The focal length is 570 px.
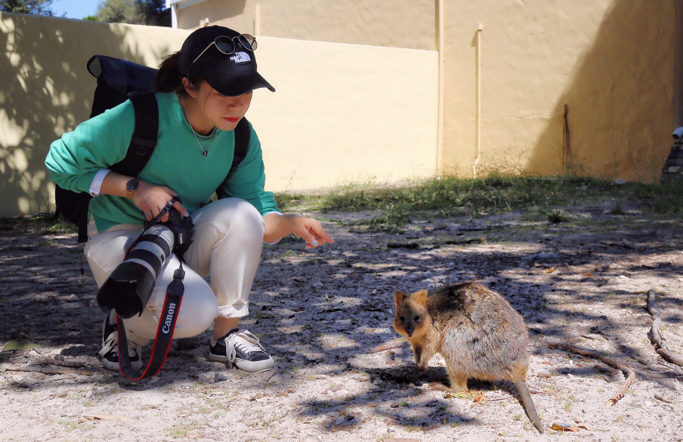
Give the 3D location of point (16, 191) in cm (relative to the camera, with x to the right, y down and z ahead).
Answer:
(-411, -38, 721)

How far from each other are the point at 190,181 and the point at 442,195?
17.0ft

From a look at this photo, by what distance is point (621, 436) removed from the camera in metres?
2.08

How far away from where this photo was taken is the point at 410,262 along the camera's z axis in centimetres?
460

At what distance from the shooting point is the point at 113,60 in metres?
2.70

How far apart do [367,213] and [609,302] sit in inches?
148

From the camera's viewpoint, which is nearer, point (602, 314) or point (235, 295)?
point (235, 295)

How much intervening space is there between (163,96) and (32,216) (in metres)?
5.61

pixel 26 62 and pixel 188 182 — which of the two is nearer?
pixel 188 182

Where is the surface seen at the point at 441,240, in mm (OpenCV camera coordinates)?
(938, 183, 5340)

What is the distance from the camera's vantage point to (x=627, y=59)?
8.38 m

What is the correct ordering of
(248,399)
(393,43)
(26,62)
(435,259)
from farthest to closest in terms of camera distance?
(393,43), (26,62), (435,259), (248,399)

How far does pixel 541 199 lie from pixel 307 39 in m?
6.76

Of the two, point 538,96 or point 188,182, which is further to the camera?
point 538,96

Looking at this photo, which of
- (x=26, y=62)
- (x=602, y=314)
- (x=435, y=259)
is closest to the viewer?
(x=602, y=314)

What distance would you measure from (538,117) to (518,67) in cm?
91

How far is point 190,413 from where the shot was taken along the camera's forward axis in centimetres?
228

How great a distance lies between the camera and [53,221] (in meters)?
6.84

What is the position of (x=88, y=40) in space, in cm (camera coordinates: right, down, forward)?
(-334, -239, 754)

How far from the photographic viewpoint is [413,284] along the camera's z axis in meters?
4.02

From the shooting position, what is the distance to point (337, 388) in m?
2.52

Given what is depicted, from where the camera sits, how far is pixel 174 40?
27.1 feet

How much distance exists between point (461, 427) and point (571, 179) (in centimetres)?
704
